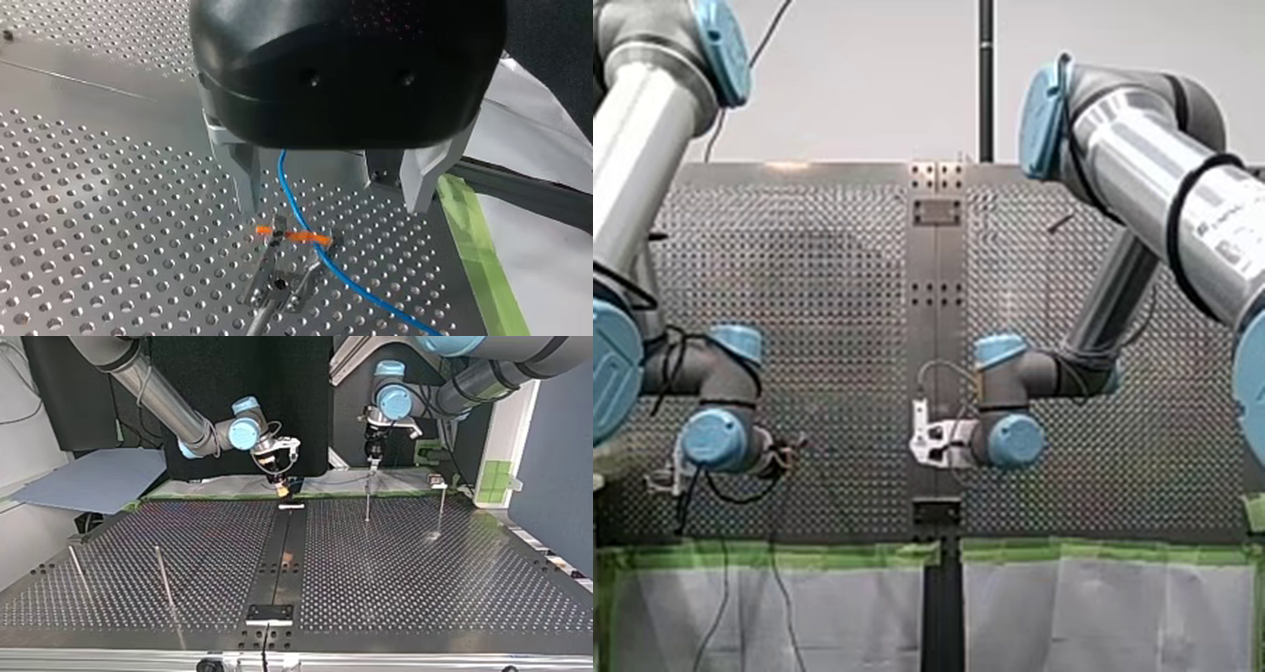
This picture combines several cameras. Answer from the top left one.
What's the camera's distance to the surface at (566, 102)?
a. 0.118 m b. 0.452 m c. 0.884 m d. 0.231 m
c
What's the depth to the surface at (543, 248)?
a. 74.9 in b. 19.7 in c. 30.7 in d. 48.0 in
b
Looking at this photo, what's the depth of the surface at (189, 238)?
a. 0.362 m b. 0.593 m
a
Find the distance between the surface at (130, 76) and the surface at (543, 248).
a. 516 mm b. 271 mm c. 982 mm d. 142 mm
a
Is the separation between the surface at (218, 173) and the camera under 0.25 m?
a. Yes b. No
b
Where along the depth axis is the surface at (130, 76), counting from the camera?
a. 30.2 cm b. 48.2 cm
b
